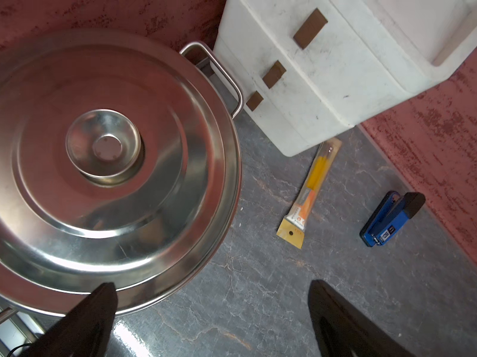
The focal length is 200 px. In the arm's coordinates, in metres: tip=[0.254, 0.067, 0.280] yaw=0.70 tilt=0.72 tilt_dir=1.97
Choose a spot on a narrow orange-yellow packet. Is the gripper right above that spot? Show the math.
Narrow orange-yellow packet: pixel (293, 226)
Where the gripper would land: (185, 257)
Offset right in the picture: about 0.233 m
Offset up in the picture: about 0.023 m
Picture right, in the arm's axes = (cos(yaw), sin(yaw)) = (cos(0.70), sin(0.70)) = (0.765, 0.644)
Picture up, in the arm's axes = (-sin(yaw), cos(yaw)) = (-0.644, 0.765)
Move = offset right * picture right + offset up * picture up = 0.233 * (0.765, 0.644) + 0.023 * (-0.644, 0.765) = (0.163, 0.168) m
Target = tip + move = (0.254, 0.067) + (0.163, 0.168) = (0.417, 0.235) m
Distance to move = sqrt(0.163^2 + 0.168^2) = 0.234 m
Lined up (within 0.02 m)? 0.234 >= 0.02, so no
